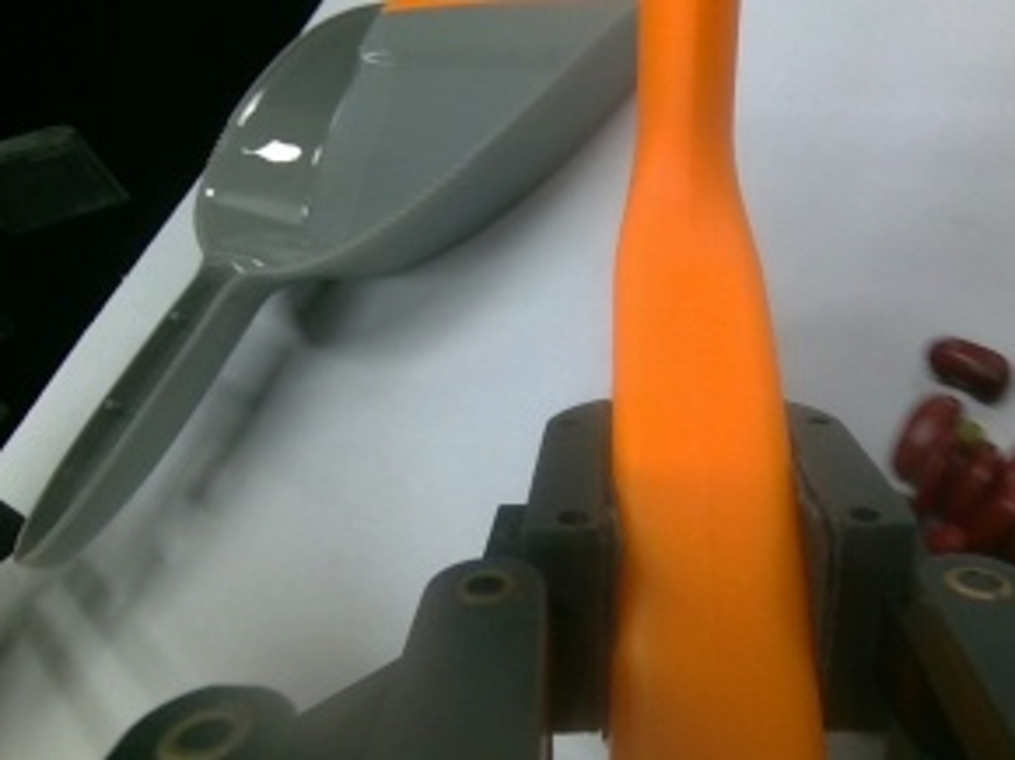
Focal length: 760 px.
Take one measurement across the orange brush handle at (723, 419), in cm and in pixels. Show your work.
True size ≈ 2.0 cm
Edges: (615, 424), (786, 417)
Size in pixels = sqrt((786 - 615)^2 + (424 - 417)^2) = 171 px
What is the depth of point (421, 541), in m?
0.195
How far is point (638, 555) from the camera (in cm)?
8.0
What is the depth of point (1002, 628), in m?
0.062
